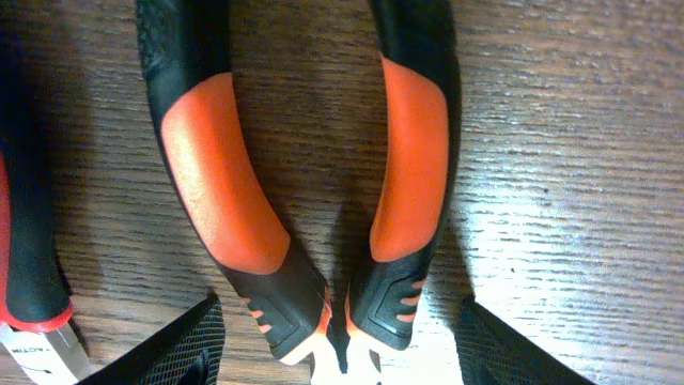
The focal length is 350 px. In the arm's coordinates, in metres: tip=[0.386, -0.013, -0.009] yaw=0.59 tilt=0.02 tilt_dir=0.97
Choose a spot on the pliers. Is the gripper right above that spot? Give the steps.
Pliers: at (412, 160)
Where the gripper would land: (338, 318)
Gap right in the picture ~ 0.013 m
Gap up in the picture ~ 0.050 m
Picture right, in the arm's axes = (cos(yaw), sin(yaw)) = (cos(0.59), sin(0.59)) = (0.831, 0.556)
Picture up, in the arm's axes = (-sin(yaw), cos(yaw)) = (-0.556, 0.831)
Move = gap right * picture right + gap up * picture up = 0.013 * (0.831, 0.556) + 0.050 * (-0.556, 0.831) = (-0.017, 0.049) m
New position = tip + move = (0.386, -0.013) + (-0.017, 0.049) = (0.369, 0.036) m
Distance to move = sqrt((-0.017)**2 + 0.049**2) = 0.052 m
Lined up (within 0.02 m)? 0.052 >= 0.02, so no
